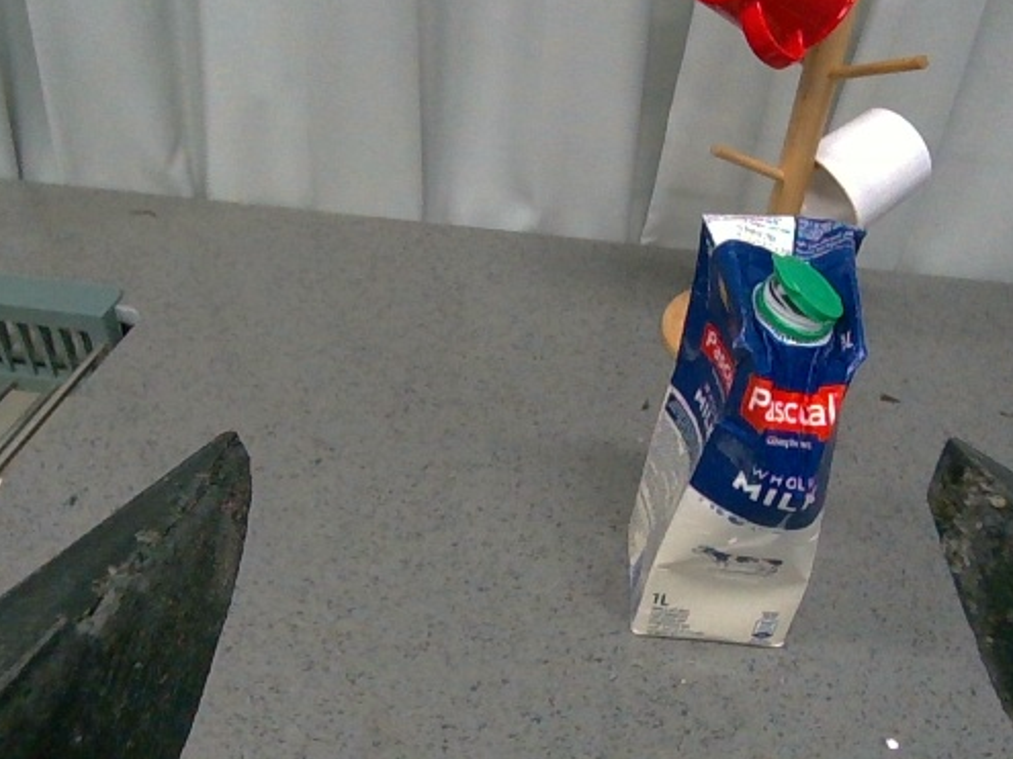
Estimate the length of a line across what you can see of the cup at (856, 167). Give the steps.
True size ≈ 6.1 cm
Opposite edges: (831, 134), (888, 209)
Apparent size = √((888 − 831)² + (209 − 134)²) = 94 px
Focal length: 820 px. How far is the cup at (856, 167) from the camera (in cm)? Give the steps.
Distance = focal length × true size ÷ apparent size = 820 × 6.1 ÷ 94 = 53.2 cm
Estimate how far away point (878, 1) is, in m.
0.578
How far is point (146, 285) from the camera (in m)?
0.631
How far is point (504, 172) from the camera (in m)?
0.710
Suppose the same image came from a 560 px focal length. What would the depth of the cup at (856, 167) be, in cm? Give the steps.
Distance = focal length × true size ÷ apparent size = 560 × 6.1 ÷ 94 = 36.3 cm
